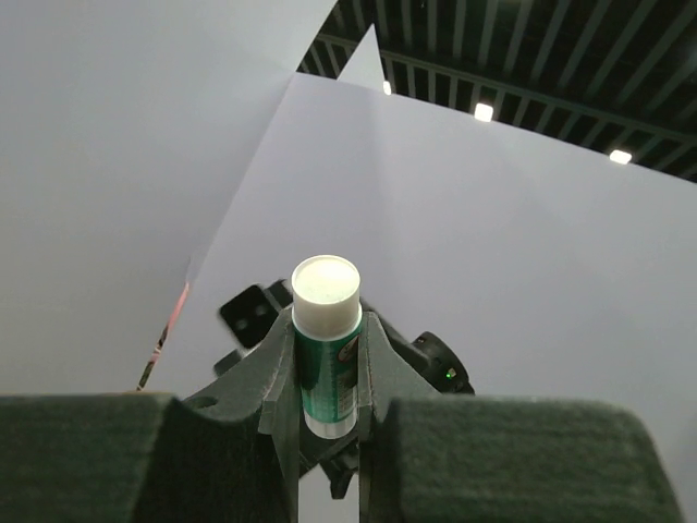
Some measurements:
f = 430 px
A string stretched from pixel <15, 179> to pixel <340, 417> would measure 24 inches.
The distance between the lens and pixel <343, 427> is 6 inches.
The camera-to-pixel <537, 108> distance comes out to 104 inches.
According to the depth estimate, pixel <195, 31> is 27 inches from the camera.
